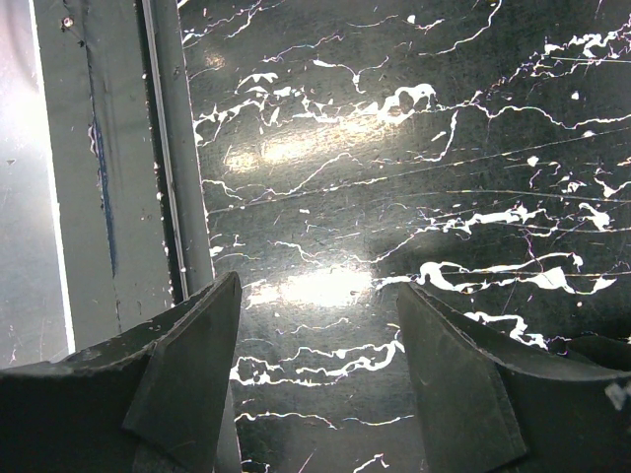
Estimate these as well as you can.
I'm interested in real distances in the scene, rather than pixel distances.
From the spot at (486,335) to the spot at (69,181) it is 41 centimeters.
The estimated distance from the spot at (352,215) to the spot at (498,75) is 14 centimeters.
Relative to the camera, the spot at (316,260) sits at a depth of 30 centimeters.
